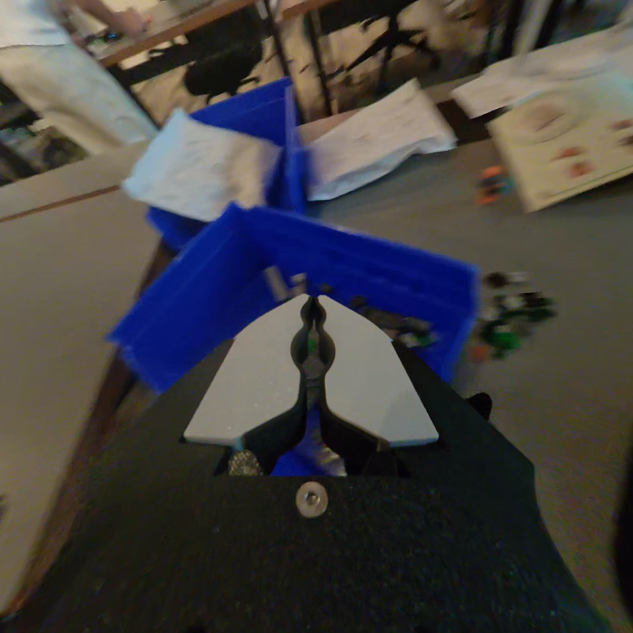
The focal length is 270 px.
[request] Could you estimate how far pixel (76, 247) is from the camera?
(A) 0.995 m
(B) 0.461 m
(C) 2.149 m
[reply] B
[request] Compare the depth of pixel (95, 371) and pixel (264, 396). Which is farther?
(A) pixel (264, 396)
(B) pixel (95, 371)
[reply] B
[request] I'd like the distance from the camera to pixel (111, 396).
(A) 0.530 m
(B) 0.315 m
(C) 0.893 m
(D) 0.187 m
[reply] B
